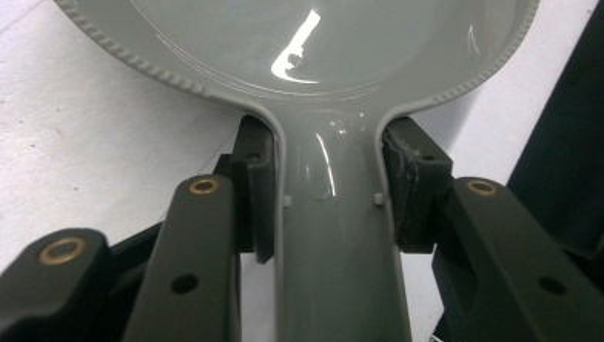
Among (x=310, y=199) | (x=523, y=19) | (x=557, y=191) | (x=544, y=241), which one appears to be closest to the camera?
(x=544, y=241)

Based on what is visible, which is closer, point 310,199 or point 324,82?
point 310,199

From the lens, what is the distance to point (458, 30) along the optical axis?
12.7 centimetres

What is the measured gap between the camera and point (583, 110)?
0.232m

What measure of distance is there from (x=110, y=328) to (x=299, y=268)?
0.139ft

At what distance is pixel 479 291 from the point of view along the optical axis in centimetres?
6.2

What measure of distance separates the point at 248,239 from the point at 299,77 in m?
0.059

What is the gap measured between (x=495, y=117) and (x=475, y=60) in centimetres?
5.5

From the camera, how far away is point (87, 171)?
0.119 metres

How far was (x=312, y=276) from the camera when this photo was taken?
85 millimetres

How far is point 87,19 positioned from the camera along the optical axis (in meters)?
0.085

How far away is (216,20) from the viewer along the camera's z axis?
113mm

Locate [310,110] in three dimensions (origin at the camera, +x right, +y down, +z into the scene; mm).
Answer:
(3, -19, 103)

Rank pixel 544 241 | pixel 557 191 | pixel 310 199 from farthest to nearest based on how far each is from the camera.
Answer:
pixel 557 191, pixel 310 199, pixel 544 241

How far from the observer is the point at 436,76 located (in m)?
0.111

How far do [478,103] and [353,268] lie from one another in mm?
113

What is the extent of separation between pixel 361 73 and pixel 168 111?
75 millimetres

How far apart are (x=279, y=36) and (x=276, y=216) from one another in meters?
0.067

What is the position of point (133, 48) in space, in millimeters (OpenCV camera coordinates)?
(-45, -33, 88)

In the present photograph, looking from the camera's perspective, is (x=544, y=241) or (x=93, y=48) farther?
(x=93, y=48)

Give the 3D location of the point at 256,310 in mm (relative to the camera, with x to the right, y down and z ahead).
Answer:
(-16, 49, 119)

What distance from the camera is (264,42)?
116 mm

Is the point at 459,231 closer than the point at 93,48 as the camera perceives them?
Yes
